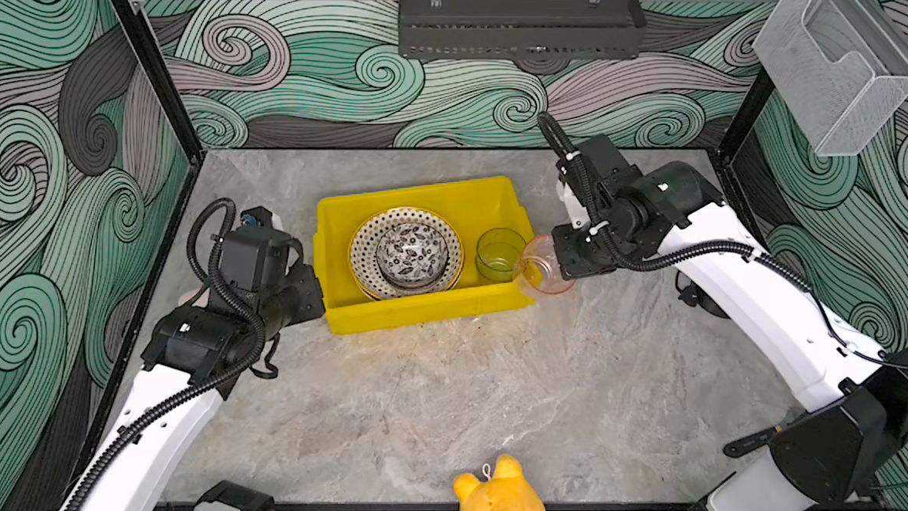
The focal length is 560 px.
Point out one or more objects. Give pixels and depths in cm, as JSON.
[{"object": "dotted plate yellow rim", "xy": [399, 252], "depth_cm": 95.9}, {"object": "black leaf patterned bowl", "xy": [410, 255], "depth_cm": 96.1}]
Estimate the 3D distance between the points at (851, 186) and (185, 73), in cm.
122.4
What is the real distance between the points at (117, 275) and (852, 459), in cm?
104.3
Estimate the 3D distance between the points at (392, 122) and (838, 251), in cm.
85.9
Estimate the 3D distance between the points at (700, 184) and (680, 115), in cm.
74.9
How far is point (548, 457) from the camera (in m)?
0.83
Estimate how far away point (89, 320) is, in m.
0.92
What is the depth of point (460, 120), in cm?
121.3
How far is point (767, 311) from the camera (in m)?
0.46
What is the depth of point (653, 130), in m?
1.24
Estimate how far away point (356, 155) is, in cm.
123.8
